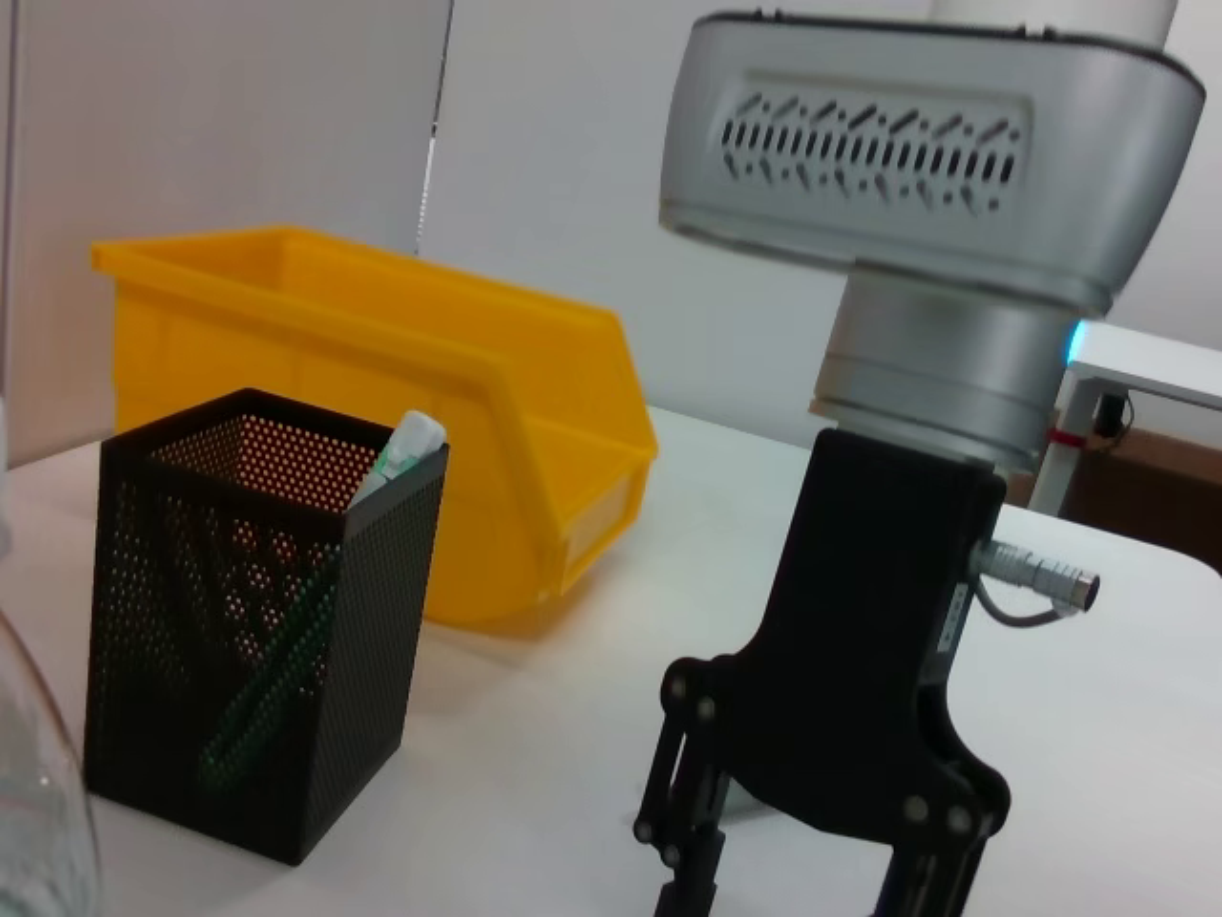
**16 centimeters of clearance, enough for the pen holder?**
Yes.

